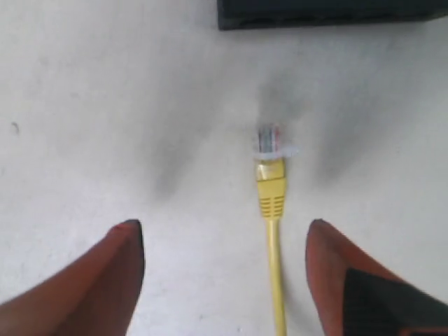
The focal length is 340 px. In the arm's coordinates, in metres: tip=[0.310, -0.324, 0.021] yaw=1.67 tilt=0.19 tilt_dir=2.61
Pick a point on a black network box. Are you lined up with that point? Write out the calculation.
Black network box: pixel (236, 14)
Spot straight below the gripper: (219, 216)
Offset right in the picture ≈ 0.003 m
Offset up in the picture ≈ 0.076 m
Picture right, in the arm's axes = (cos(yaw), sin(yaw)) = (cos(1.67), sin(1.67)) = (-0.099, 0.995)
Picture up, in the arm's axes = (-sin(yaw), cos(yaw)) = (-0.995, -0.099)
Move = offset right × picture right + offset up × picture up = 0.003 × (-0.099, 0.995) + 0.076 × (-0.995, -0.099) = (-0.076, -0.005) m
Goal = tip + move = (0.310, -0.324) + (-0.076, -0.005) = (0.234, -0.329) m
Distance to move = √((-0.076)² + (-0.005)²) = 0.076 m
Lined up (within 0.02 m)? 0.076 ≥ 0.02, so no
